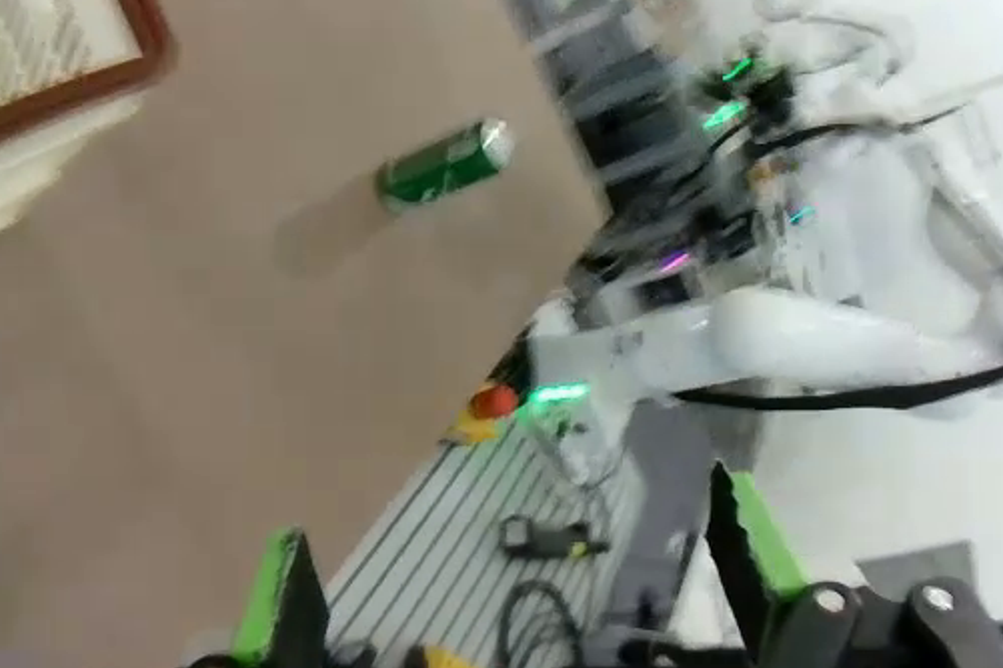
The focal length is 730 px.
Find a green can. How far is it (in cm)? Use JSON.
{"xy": [469, 157], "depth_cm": 62.4}
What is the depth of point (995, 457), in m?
2.968
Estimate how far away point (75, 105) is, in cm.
24.2
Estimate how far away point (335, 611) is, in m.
0.692
